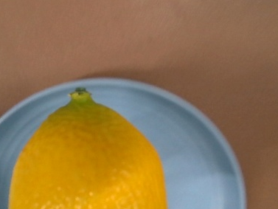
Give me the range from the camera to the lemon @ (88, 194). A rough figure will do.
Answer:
8 centimeters.
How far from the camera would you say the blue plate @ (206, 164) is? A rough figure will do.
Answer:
20 centimeters.
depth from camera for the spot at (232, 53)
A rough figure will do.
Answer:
21 centimeters.
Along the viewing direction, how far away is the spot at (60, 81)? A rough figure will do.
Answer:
20 centimeters.
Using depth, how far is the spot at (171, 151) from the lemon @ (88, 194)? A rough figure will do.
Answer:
13 centimeters.
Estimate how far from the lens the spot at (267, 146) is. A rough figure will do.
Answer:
22 centimeters.
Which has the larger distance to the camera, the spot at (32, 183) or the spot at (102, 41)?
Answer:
The spot at (102, 41).
